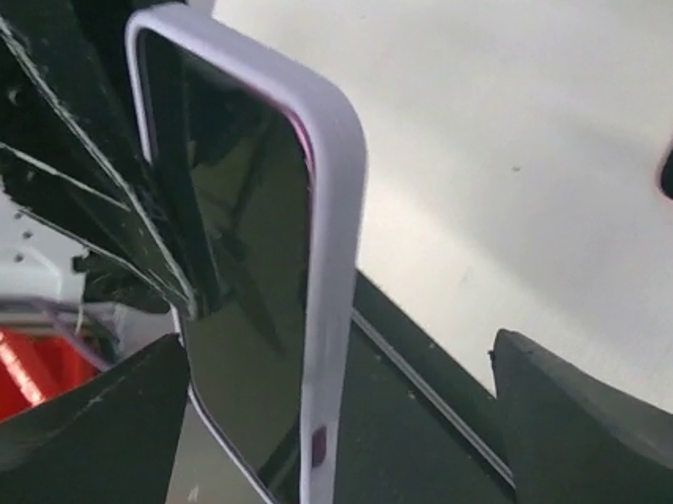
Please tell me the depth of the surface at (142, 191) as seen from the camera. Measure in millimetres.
165 mm.
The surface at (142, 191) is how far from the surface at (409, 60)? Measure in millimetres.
285 mm.
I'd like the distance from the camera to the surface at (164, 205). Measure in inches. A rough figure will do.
7 in.
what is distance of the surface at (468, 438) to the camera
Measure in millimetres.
343 mm.
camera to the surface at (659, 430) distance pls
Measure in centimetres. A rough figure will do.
8 cm.
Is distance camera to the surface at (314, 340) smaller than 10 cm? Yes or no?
No.
